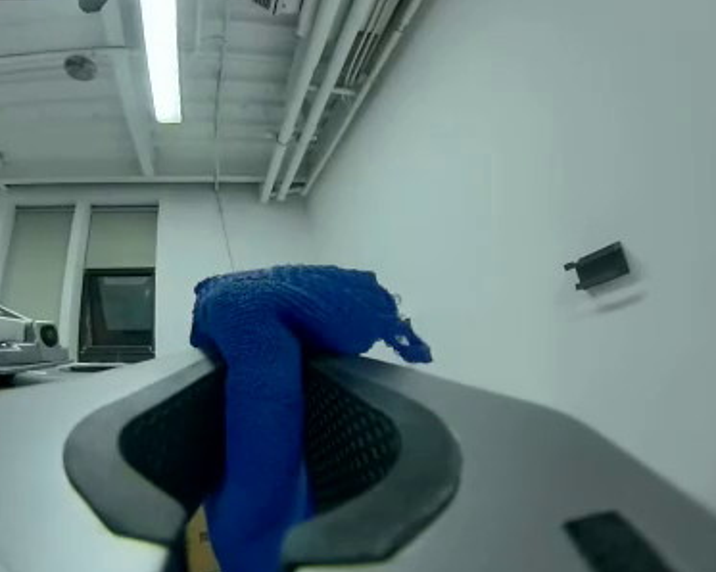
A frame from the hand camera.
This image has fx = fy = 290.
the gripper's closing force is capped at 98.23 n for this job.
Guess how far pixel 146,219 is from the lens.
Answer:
2.30 m
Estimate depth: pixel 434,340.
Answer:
1.62 m
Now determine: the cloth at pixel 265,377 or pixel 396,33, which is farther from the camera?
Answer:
pixel 396,33
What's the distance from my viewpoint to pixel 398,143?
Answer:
1.61 m
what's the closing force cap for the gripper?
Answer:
the closing force is capped at 98.23 n.
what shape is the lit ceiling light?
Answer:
it's a long, narrow strip.
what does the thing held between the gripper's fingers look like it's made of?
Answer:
woven or knit fabric
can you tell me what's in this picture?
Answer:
a gripper with dark textured pads is holding a bunched blue cloth in a white-walled room with pipes and a bright light overhead.
